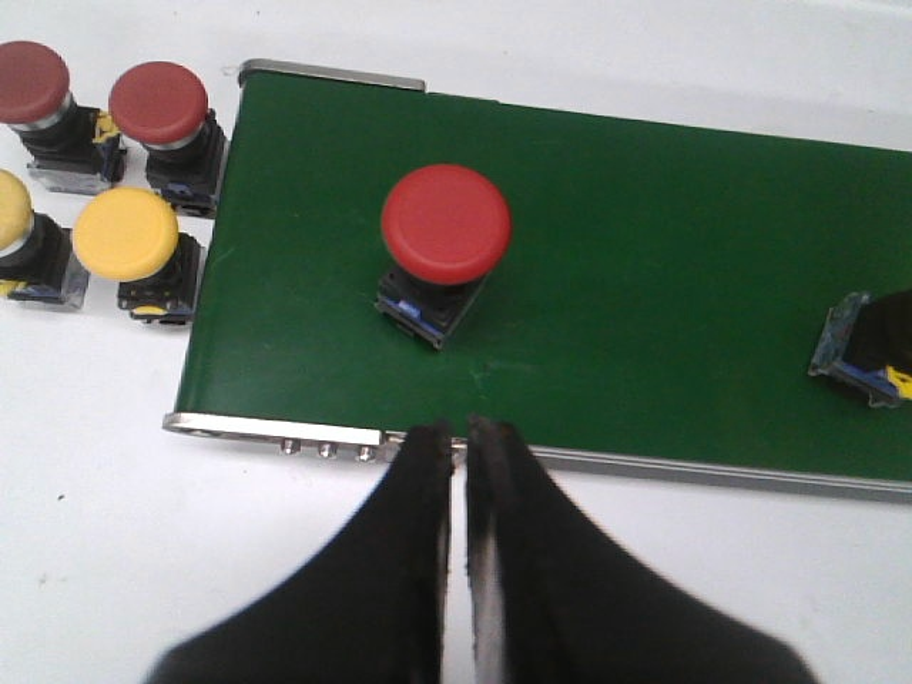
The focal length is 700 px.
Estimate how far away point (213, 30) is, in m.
0.382
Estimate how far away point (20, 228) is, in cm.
26.6
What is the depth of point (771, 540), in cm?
33.0
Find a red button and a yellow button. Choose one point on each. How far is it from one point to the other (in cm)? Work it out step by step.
Red button: pixel (445, 221), depth ≈ 21.1 cm
Yellow button: pixel (124, 234), depth ≈ 26.5 cm
Offset in the image plane ≈ 12.1 cm
Depth offset = 26.5 − 21.1 = 5.4 cm
Straight-line distance = √(offset in the image plane² + depth offset²) = √(12.1² + 5.4²) = 13.3 cm
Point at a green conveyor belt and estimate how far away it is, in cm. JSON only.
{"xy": [644, 321], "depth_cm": 28.2}
